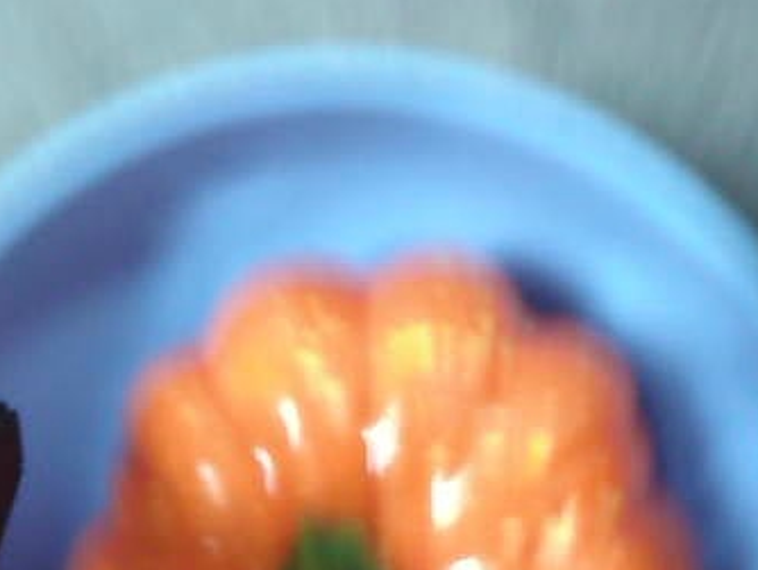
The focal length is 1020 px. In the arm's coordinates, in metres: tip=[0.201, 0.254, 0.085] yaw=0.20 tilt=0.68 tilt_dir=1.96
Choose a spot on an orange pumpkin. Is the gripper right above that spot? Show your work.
Orange pumpkin: pixel (389, 521)
Going straight down, the gripper lands at: (403, 433)
Error right in the picture ≈ -0.002 m
Error up in the picture ≈ -0.010 m
Picture right, in the arm's axes = (cos(yaw), sin(yaw)) = (cos(0.20), sin(0.20)) = (0.980, 0.199)
Picture up, in the arm's axes = (-sin(yaw), cos(yaw)) = (-0.199, 0.980)
Move = error right × picture right + error up × picture up = -0.002 × (0.980, 0.199) + (-0.010) × (-0.199, 0.980) = (0.000, -0.010) m
New position = tip + move = (0.201, 0.254) + (0.000, -0.010) = (0.201, 0.244) m
Length of the move = √(0.000² + (-0.010)²) = 0.010 m
Lined up (within 0.02 m)? 0.010 < 0.02, so yes
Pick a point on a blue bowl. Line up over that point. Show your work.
Blue bowl: pixel (91, 260)
Going straight down, the gripper lands at: (403, 433)
Error right in the picture ≈ -0.048 m
Error up in the picture ≈ 0.026 m
Picture right, in the arm's axes = (cos(yaw), sin(yaw)) = (cos(0.20), sin(0.20)) = (0.980, 0.199)
Picture up, in the arm's axes = (-sin(yaw), cos(yaw)) = (-0.199, 0.980)
Move = error right × picture right + error up × picture up = -0.048 × (0.980, 0.199) + 0.026 × (-0.199, 0.980) = (-0.052, 0.016) m
New position = tip + move = (0.201, 0.254) + (-0.052, 0.016) = (0.149, 0.270) m
Length of the move = √((-0.052)² + 0.016²) = 0.054 m
Lined up already (within 0.02 m)? 0.054 ≥ 0.02, so no
